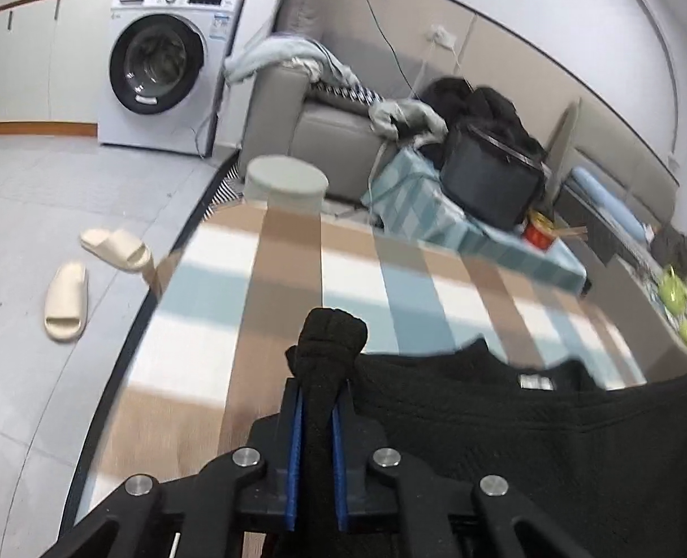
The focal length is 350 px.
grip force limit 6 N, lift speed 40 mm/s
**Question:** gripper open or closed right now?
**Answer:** It's closed on the black fabric.

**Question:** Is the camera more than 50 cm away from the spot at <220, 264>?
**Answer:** no

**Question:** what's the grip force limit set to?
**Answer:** 6 N

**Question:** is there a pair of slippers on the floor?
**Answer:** Yes, there's a cream pair on the tiles.

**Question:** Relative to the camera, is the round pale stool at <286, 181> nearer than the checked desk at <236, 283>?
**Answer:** no

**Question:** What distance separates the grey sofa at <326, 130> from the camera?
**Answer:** 120.9 cm

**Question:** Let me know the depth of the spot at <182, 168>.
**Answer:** 133.8 cm

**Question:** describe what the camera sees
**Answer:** A gripper is holding a dark garment over a checked cloth-covered table, in a room with a washing machine, grey seating and a pair of slippers on the floor.

